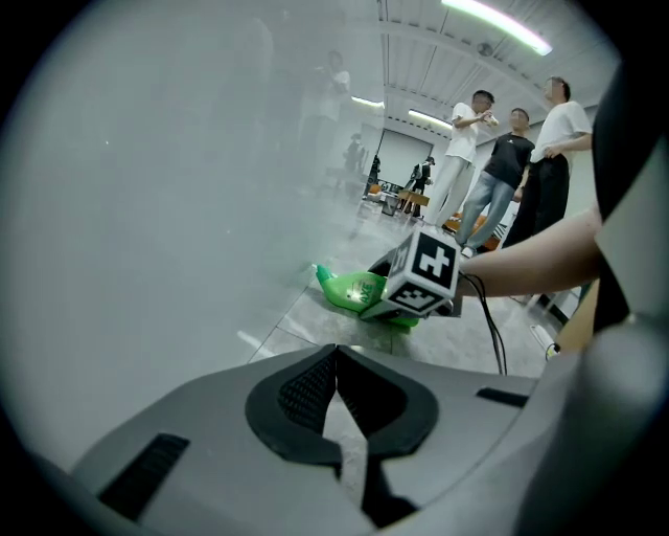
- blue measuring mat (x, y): Not found.
